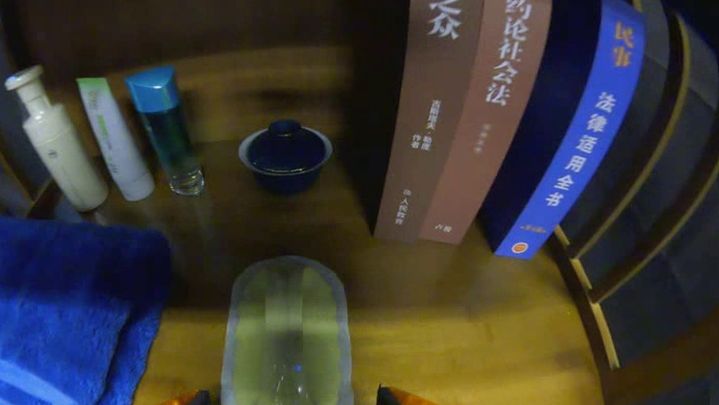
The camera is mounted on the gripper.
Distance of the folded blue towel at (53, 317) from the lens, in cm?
Roughly 12 cm
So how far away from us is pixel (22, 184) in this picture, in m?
Roughly 0.22 m
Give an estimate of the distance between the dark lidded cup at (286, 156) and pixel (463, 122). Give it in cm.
Roughly 14 cm
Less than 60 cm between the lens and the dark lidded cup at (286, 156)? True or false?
True
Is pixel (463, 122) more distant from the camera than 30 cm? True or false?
False
